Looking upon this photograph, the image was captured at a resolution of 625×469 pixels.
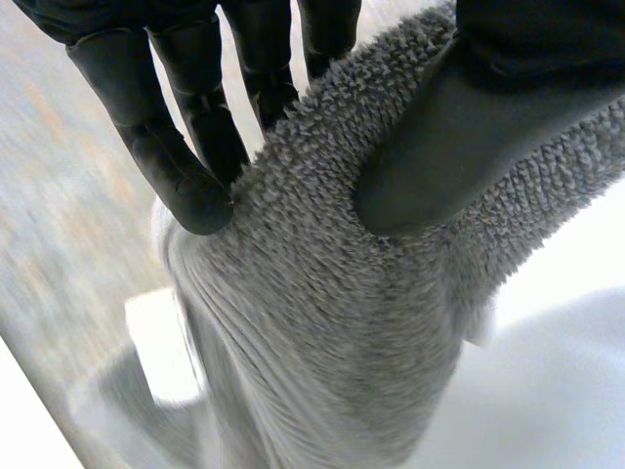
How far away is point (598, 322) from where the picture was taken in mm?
495

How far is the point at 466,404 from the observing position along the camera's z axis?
18.10 inches

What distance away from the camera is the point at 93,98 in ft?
2.03

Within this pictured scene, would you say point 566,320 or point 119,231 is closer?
point 566,320

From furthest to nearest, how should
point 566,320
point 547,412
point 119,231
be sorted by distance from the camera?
1. point 119,231
2. point 566,320
3. point 547,412

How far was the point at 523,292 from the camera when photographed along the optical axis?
2.020ft

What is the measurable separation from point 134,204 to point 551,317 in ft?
2.18

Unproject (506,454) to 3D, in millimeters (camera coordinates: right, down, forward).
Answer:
(193, 218, 381)

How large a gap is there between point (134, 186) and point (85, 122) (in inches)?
5.00

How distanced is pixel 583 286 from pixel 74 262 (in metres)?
0.80

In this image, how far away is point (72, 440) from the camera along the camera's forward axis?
0.62 meters

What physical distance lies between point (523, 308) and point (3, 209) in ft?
2.71

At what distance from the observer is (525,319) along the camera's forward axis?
556mm

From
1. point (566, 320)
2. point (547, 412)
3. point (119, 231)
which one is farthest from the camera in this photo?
point (119, 231)

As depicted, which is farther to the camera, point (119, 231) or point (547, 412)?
point (119, 231)

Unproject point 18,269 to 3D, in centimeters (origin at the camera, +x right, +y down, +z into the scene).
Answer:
(-47.1, 5.0, 60.5)

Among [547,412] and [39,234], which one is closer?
[547,412]

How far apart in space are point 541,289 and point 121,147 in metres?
0.72

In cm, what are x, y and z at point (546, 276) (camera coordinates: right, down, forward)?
(38.5, 6.3, 62.8)

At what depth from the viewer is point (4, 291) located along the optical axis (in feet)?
1.98

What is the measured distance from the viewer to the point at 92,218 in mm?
623

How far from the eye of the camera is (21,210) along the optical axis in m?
0.61

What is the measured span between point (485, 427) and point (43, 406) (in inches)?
25.42
